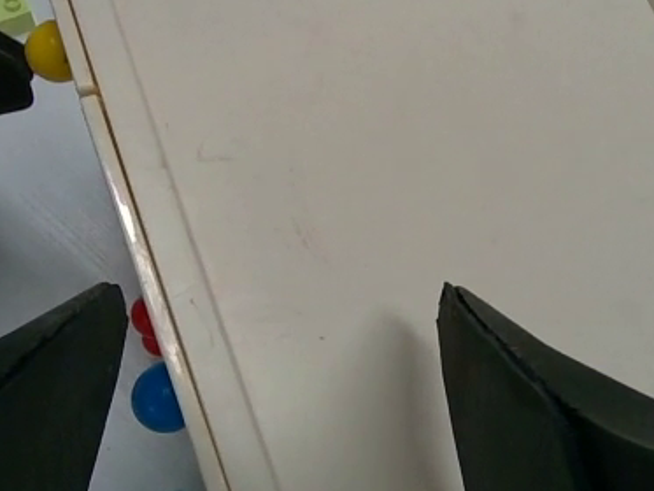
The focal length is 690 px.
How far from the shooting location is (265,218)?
167 mm

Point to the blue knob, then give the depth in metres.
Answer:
(156, 398), 0.185 metres

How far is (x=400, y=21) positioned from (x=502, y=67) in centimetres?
3.2

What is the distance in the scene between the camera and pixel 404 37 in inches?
7.50

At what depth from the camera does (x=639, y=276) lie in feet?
0.60

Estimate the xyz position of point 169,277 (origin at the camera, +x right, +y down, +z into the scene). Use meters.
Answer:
(-0.037, 0.007, 0.158)

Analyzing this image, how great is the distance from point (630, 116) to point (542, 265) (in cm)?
5.6

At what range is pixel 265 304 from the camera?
0.530 feet

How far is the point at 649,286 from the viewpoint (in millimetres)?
184

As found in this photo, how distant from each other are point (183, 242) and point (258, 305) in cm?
2.3

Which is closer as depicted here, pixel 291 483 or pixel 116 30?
pixel 291 483

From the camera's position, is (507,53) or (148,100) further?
(507,53)

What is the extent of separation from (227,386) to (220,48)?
0.09 m

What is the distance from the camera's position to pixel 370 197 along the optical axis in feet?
0.57

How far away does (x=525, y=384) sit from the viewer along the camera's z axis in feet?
0.30

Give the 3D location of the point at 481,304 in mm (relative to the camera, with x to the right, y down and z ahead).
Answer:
(29, 11, 132)

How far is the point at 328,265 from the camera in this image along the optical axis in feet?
0.55

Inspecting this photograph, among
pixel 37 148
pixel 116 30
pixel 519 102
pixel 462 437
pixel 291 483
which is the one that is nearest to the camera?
pixel 462 437
